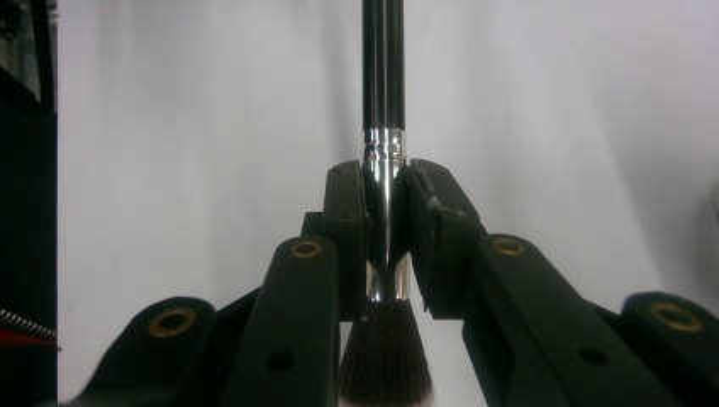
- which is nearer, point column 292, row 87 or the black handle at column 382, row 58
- The black handle at column 382, row 58.
